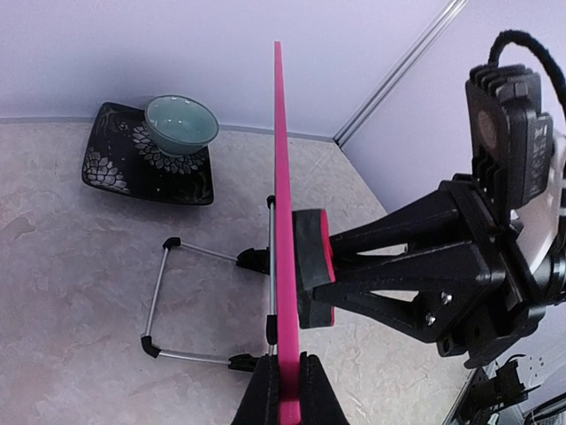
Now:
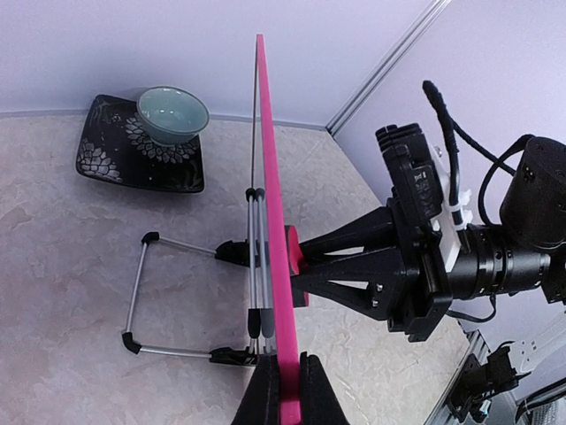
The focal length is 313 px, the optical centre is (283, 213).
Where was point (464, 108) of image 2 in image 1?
hidden
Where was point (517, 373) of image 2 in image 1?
[526, 388]
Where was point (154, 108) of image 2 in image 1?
[162, 117]
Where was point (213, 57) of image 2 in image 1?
[222, 66]
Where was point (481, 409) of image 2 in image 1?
[489, 422]
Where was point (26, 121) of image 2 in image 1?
[31, 128]
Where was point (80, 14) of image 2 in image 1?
[87, 19]
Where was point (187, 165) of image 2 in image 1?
[195, 176]
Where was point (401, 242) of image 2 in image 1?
moved
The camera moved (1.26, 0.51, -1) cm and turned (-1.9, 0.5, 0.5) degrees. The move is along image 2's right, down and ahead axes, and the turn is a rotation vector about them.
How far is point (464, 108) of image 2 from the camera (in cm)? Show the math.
In image 1: hidden, so can't triangulate
Depth ≈ 66.0 cm
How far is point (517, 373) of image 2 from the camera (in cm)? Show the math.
In image 1: (526, 388)
Lens distortion: too large to triangulate
Depth ≈ 40.7 cm
